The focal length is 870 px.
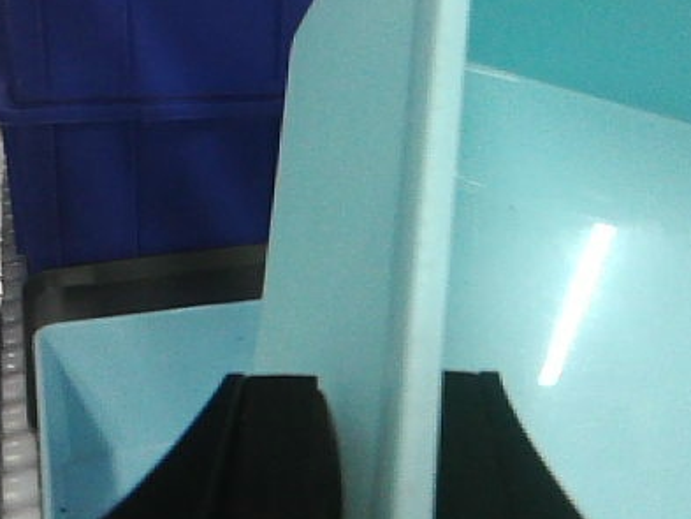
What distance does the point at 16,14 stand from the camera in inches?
25.18

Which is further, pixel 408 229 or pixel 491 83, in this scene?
pixel 491 83

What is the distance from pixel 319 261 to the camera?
0.167 metres

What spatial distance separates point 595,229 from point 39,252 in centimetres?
62.2

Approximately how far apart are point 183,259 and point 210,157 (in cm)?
10.4

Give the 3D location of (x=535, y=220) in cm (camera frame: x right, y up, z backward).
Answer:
(5.0, 1.0, -22.6)

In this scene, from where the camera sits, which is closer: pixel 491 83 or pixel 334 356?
pixel 334 356

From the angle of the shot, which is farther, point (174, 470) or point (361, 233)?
point (361, 233)

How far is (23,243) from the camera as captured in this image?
76.3 cm

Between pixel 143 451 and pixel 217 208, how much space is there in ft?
0.952

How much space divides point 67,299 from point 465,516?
0.709 meters

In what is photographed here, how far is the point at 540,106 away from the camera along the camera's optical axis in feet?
0.793

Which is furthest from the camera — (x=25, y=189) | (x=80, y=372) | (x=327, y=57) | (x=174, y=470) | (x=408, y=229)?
(x=25, y=189)

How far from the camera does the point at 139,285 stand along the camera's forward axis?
2.555 ft

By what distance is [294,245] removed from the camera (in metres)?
0.195

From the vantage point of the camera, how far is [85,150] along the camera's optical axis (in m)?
0.718

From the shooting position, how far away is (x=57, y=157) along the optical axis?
2.333ft

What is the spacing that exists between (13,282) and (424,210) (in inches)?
28.04

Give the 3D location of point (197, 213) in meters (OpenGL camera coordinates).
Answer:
(-0.135, 0.042, -0.793)

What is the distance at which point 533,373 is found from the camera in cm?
21.2

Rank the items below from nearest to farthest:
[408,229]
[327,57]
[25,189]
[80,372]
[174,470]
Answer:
1. [174,470]
2. [408,229]
3. [327,57]
4. [80,372]
5. [25,189]

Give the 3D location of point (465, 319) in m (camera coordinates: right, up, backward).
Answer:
(0.029, -0.014, -0.210)

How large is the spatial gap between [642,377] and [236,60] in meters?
0.564
